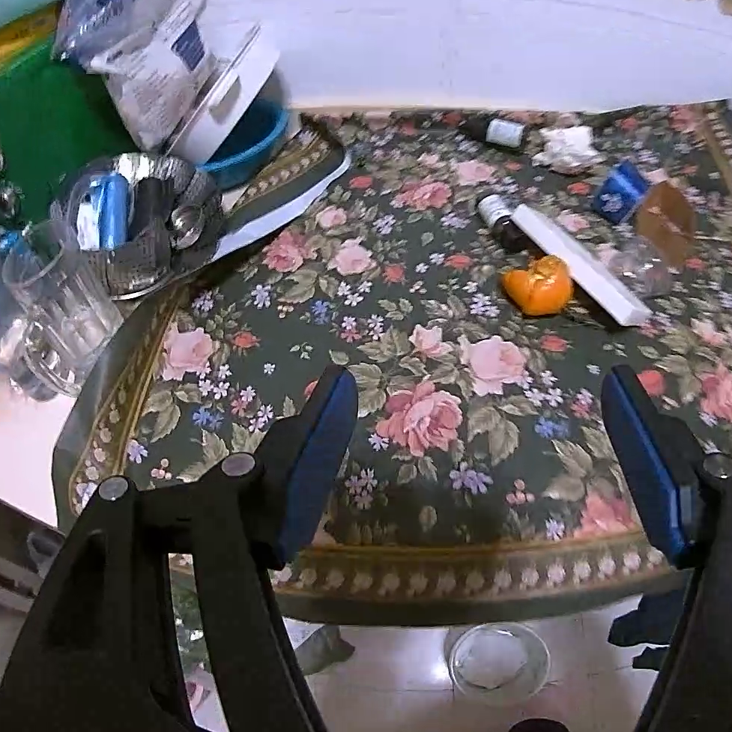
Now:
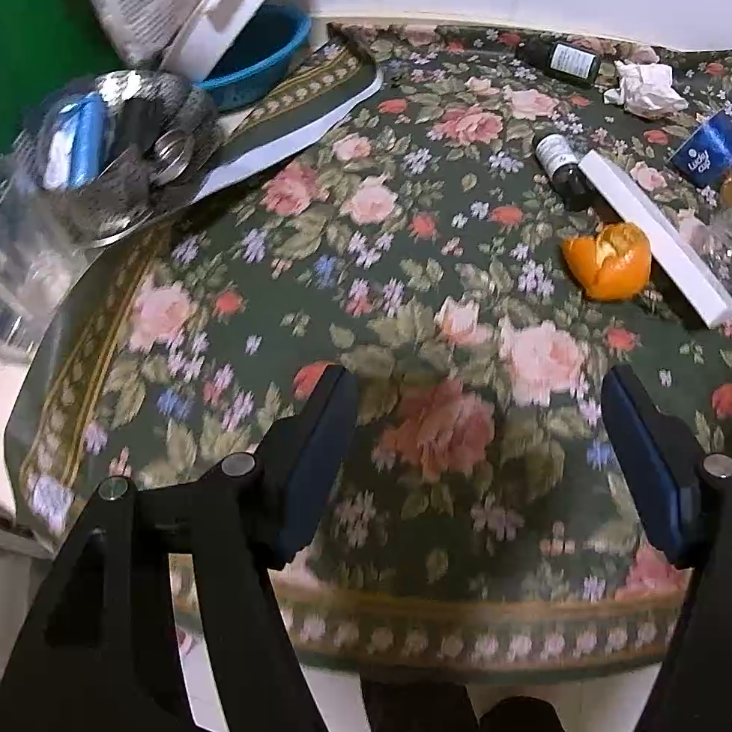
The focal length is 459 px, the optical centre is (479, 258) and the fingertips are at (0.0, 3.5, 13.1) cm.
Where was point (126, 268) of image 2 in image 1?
[158, 316]
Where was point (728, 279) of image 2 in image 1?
[642, 292]
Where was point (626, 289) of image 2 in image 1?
[553, 306]
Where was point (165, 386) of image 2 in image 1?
[198, 405]
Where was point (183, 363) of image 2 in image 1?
[212, 387]
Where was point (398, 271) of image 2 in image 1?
[378, 308]
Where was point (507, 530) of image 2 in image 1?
[479, 487]
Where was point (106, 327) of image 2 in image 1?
[143, 362]
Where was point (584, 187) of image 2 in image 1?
[516, 234]
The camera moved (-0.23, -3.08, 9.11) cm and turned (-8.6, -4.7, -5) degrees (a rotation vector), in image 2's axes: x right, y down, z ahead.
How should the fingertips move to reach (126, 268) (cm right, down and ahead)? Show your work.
Match in image 1: (158, 316)
Lens distortion: too large to triangulate
Depth by eye: about 24.5 cm
Right of the camera: about -24.1 cm
Down from the camera: about 0.7 cm
Offset = (right, down, depth) - fingertips = (-24.1, 0.7, 24.5) - (0.0, 3.5, 13.1) = (-24.1, -2.8, 11.4) cm
Between the fingers? no
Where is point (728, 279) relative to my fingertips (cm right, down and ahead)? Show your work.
Match in image 1: (642, 292)
Lens distortion: too large to triangulate
Depth by eye: about 31.2 cm
Right of the camera: about 18.9 cm
Down from the camera: about 1.6 cm
Offset = (right, down, depth) - fingertips = (18.9, 1.6, 31.2) - (0.0, 3.5, 13.1) = (18.9, -1.9, 18.1) cm
Between the fingers? no
